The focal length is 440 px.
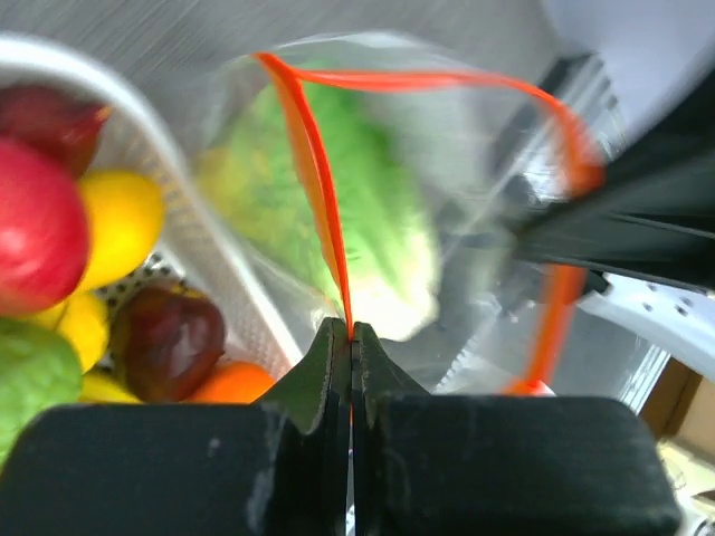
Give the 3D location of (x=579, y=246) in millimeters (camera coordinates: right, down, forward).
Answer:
(89, -10, 175)

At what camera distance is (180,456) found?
0.03m

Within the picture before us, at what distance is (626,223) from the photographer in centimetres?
16.6

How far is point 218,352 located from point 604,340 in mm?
644

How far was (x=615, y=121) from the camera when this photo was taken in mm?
623

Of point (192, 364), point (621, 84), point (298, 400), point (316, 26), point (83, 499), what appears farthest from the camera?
point (621, 84)

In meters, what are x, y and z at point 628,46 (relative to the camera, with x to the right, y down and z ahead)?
(0.342, -0.284, 0.549)

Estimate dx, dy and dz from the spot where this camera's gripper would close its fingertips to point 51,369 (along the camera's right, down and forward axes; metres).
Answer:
(-0.144, 0.029, 0.060)

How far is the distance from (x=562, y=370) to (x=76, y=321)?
25.00 inches

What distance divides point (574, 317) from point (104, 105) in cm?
64.6

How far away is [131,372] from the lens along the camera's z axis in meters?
0.29

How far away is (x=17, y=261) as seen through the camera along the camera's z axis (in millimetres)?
176

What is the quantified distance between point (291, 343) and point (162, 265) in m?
0.12

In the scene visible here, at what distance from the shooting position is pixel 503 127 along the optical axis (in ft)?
1.67

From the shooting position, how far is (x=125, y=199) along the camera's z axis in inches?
10.11

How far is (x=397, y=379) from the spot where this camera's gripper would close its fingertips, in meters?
0.06

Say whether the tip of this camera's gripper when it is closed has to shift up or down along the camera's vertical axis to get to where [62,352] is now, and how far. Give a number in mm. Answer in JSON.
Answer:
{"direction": "down", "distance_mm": 23}

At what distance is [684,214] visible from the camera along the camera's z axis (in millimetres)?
164

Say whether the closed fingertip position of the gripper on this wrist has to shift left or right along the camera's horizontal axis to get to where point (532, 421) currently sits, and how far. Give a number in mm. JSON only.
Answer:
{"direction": "right", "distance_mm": 17}

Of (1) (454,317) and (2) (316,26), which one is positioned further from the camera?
(1) (454,317)

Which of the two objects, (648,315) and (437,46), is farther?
(437,46)

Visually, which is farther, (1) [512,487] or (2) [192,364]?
(2) [192,364]

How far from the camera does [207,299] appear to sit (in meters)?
0.31

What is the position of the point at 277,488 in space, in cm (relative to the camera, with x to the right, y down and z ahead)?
(-0.7, 1.8, 3.5)

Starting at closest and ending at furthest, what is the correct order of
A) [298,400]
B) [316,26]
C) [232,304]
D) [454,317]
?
1. [298,400]
2. [232,304]
3. [316,26]
4. [454,317]

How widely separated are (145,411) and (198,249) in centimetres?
28.9

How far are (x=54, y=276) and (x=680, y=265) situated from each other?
265mm
